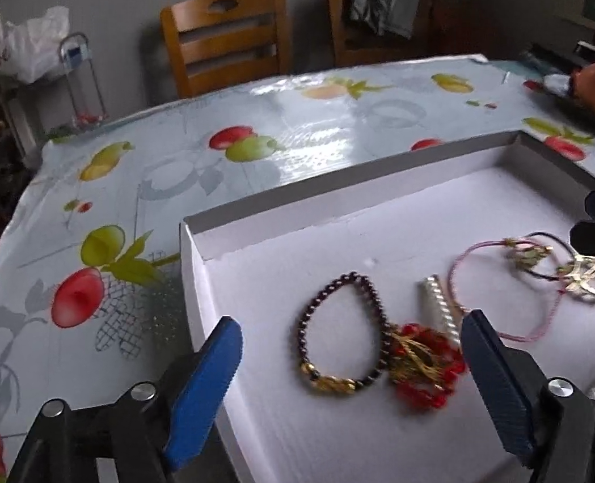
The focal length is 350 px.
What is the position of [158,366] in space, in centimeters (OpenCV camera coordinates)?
(-8.1, 7.0, 17.9)

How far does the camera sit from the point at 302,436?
0.466 ft

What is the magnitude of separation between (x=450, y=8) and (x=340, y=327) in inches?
52.08

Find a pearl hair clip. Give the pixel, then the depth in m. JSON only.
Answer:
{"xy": [438, 305], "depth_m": 0.181}

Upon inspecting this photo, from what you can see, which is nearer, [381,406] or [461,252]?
[381,406]

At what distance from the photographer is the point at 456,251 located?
21.2 cm

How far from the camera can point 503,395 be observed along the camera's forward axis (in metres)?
0.07

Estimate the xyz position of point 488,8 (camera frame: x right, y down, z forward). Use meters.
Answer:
(0.695, -0.902, 0.970)

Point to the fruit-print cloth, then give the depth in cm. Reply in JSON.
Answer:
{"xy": [329, 121], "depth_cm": 37.5}

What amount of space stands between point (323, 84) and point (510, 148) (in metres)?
0.29

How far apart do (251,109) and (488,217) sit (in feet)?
1.04

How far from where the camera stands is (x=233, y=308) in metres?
0.20

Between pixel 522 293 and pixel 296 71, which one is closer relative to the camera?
pixel 522 293

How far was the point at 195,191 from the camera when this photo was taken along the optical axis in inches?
11.81

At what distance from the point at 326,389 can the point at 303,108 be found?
13.54 inches

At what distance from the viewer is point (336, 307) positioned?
0.637 ft

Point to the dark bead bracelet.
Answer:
(342, 342)

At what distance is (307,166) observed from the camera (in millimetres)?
309

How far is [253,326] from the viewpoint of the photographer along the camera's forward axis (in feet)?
0.62

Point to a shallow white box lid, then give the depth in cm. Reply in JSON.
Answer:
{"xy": [251, 422], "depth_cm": 14.9}

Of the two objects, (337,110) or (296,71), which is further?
(296,71)
